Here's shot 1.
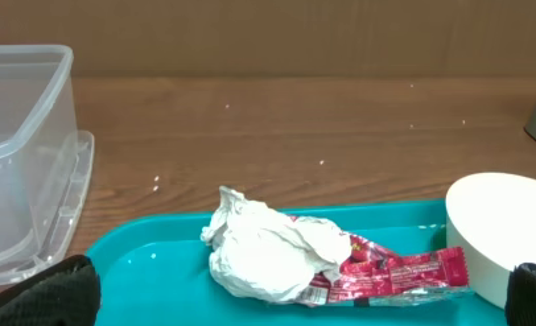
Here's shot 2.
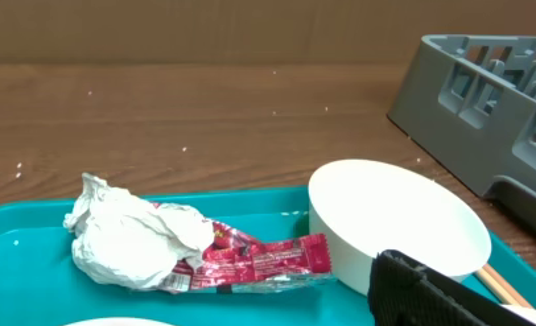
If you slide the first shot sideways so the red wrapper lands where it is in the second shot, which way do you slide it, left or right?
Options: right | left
left
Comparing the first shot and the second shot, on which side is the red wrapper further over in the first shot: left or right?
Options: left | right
right
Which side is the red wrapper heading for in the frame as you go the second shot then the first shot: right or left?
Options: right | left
right
